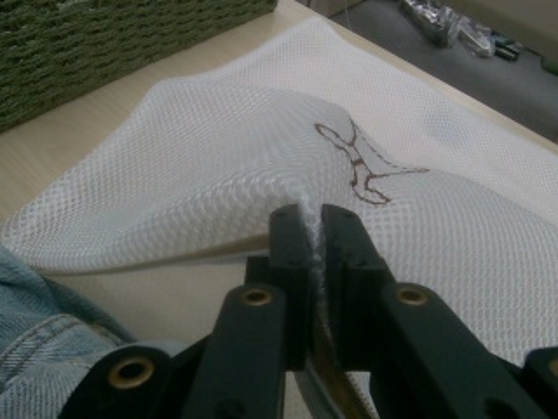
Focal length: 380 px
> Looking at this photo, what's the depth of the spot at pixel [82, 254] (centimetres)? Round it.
It's 21 centimetres away.
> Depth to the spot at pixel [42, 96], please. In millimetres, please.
Its depth is about 279 millimetres.
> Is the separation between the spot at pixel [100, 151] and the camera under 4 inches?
no
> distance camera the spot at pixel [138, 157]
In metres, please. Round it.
It's 0.25 metres away.
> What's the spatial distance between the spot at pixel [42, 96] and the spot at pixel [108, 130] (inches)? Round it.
Approximately 2 inches.
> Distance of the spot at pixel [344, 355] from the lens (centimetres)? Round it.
8 centimetres or so.
